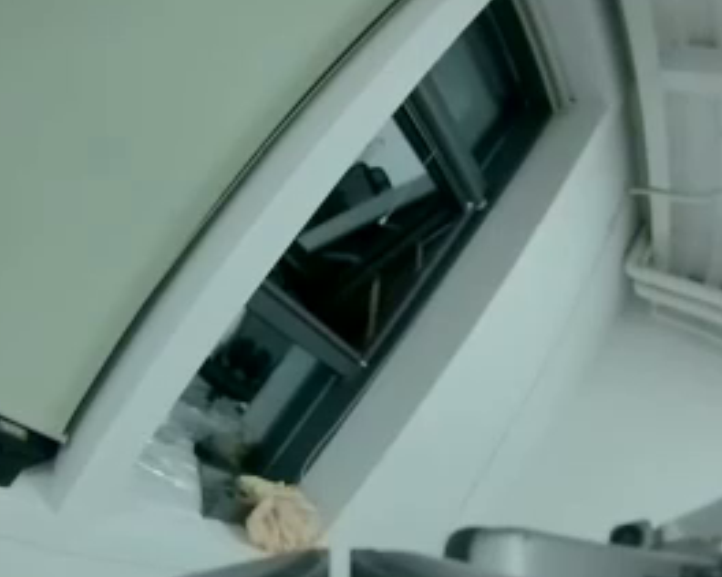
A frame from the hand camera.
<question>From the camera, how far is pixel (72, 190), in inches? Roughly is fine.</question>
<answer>approx. 24 inches</answer>
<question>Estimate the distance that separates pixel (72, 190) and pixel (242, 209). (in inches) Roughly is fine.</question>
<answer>approx. 12 inches</answer>
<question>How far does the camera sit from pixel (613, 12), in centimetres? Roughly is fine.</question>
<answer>approx. 141 centimetres</answer>
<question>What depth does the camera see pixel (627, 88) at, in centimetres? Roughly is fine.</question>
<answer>approx. 165 centimetres</answer>
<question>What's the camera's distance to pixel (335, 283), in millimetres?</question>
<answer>approx. 1672 millimetres</answer>
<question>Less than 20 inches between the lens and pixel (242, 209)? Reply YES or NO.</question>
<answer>NO</answer>
